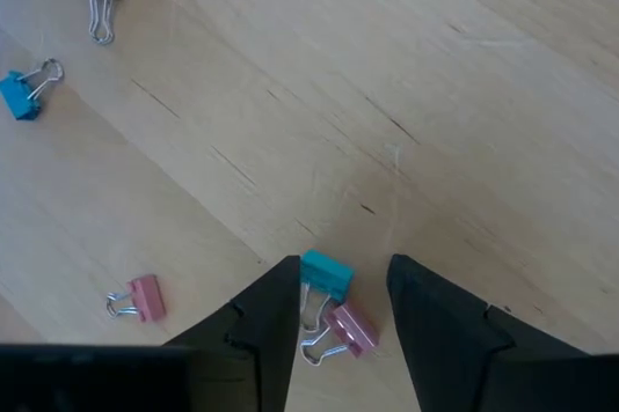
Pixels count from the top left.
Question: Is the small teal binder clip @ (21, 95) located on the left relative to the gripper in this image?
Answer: yes

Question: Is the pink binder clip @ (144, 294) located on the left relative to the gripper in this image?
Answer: yes

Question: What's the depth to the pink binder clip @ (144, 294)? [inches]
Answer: Approximately 4.1 inches.

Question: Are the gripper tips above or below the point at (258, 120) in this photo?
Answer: Below.

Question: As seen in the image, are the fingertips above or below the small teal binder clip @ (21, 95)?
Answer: Below.

